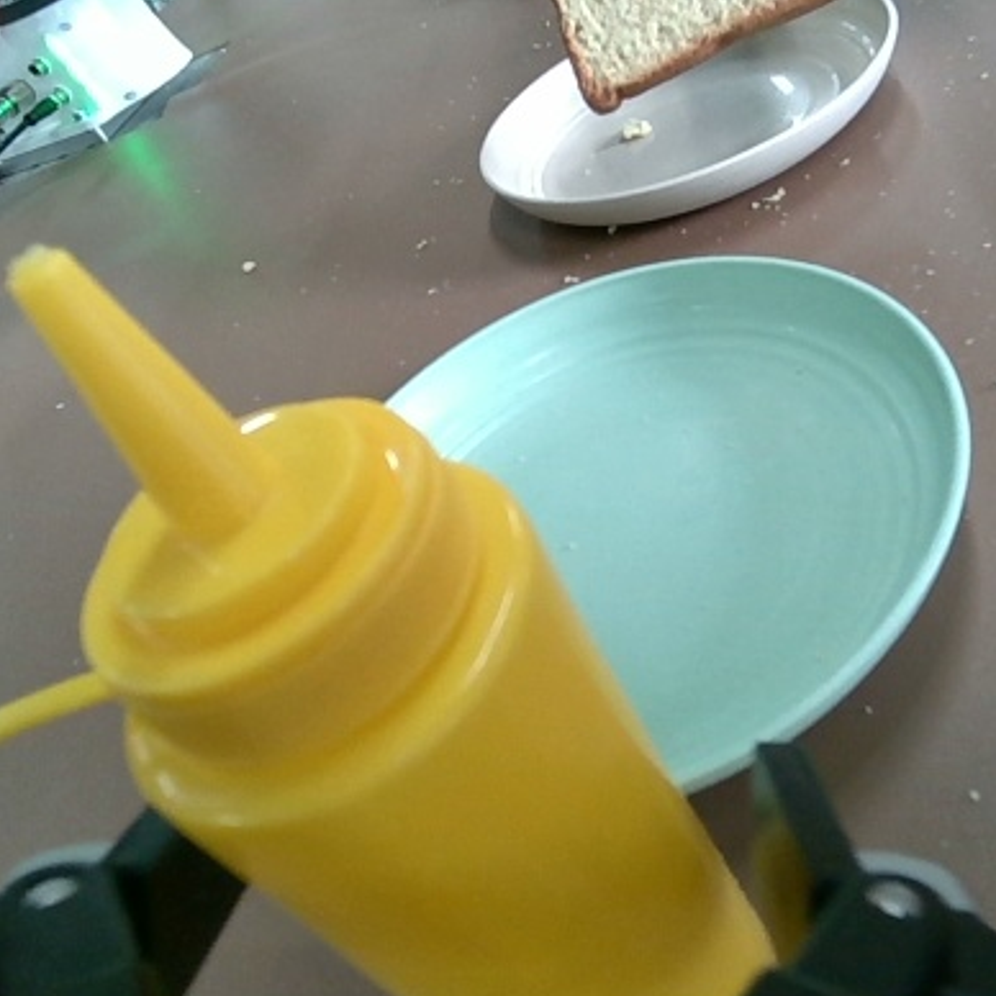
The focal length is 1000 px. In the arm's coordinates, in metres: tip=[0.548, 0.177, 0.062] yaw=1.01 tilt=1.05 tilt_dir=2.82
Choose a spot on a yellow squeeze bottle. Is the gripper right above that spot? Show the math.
Yellow squeeze bottle: pixel (378, 714)
Where the gripper would land: (648, 935)
Gap right in the image ≈ 0.021 m (measured parallel to the ground, though from here the point appears left of the landing spot)
Gap up in the image ≈ -0.037 m (measured parallel to the ground, though from here the point appears above the landing spot)
Image right, in the arm's axes = (cos(yaw), sin(yaw)) = (cos(1.01), sin(1.01)) = (0.532, 0.847)
Image up, in the arm's axes = (-sin(yaw), cos(yaw)) = (-0.847, 0.532)
Move = gap right × image right + gap up × image up = 0.021 × (0.532, 0.847) + (-0.037) × (-0.847, 0.532) = (0.043, -0.002) m
Target = tip + move = (0.548, 0.177) + (0.043, -0.002) = (0.591, 0.175) m
Distance to move = √(0.043² + (-0.002)²) = 0.043 m
Lined up (within 0.02 m)? 0.043 ≥ 0.02, so no
